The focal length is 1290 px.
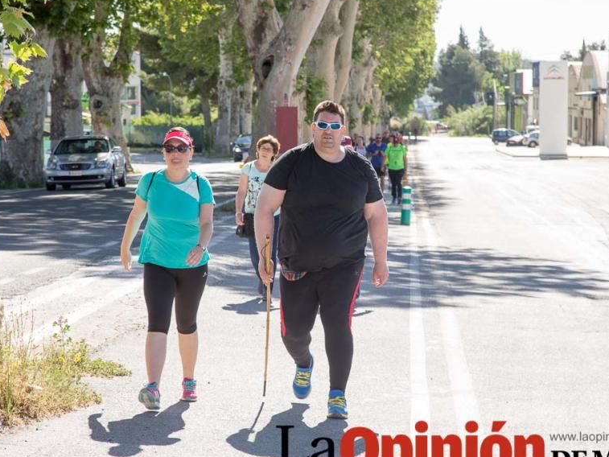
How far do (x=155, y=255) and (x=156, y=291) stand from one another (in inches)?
8.7

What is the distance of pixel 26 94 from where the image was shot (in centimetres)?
3599

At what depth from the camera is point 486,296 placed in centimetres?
1397

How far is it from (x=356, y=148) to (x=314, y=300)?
89.2 ft

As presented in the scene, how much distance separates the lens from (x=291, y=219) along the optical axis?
297 inches

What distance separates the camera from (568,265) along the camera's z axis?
17.7 m

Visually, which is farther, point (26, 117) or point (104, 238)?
point (26, 117)

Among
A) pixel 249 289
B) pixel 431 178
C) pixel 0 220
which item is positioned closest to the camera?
pixel 249 289

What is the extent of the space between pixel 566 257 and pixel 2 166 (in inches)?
874

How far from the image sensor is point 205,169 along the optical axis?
54.3 m

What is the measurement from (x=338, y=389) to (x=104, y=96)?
1524 inches

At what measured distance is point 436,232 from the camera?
78.1 feet

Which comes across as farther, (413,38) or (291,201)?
(413,38)

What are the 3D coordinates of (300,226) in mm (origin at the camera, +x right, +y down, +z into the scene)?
(-23, -12, 7484)

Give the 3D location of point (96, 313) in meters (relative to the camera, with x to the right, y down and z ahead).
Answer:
(-1.91, 0.78, 11.81)

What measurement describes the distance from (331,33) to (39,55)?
102 ft

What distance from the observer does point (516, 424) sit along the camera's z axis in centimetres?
744

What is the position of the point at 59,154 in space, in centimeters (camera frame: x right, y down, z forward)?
(-705, -214, 3704)

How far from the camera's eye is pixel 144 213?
806 centimetres

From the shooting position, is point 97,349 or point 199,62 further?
point 199,62

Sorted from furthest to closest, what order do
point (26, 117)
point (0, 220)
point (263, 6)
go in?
point (26, 117) → point (263, 6) → point (0, 220)

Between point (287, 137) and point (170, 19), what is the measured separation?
32855mm

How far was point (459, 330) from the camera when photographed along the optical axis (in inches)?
443
